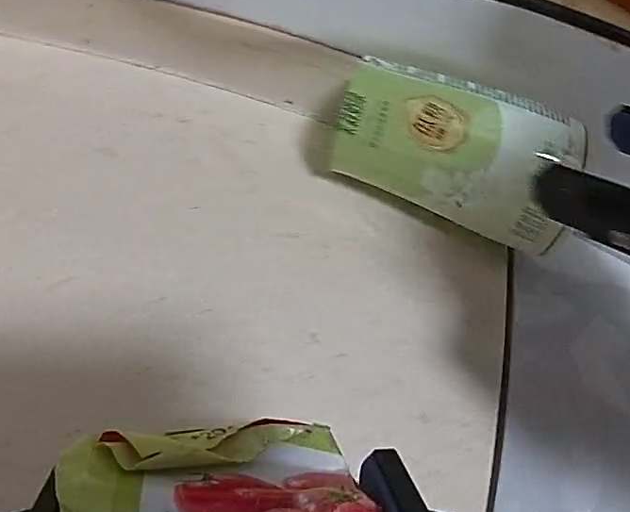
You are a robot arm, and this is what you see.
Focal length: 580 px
**Can you estimate how far the green-labelled plastic bottle at (451, 165) is from the spot at pixel (62, 270), in millimetres?**
154 millimeters.

**What is the distance between the camera and the green-labelled plastic bottle at (451, 165), in millimetres?**
227 millimeters.

**Estimate the camera's range to the spot at pixel (50, 427). Measure in millimetres.**
152 millimeters.

**distance camera the spot at pixel (235, 296)
Measure in millimetres.**
204 millimeters.

**Which sits in front relative to the camera, the spot at pixel (271, 238) or the spot at pixel (468, 410)?**
The spot at pixel (468, 410).

**Camera-to-spot at pixel (40, 273) range, in millimetres?**
188 millimeters.

**Roughly how much farther back than the spot at pixel (54, 367) is the spot at pixel (62, 270), in millimetres?**
27 millimeters.

**Calculate the distance from the spot at pixel (271, 238) to the spot at pixel (468, 410). Measure in millimetres.**
100 millimeters.

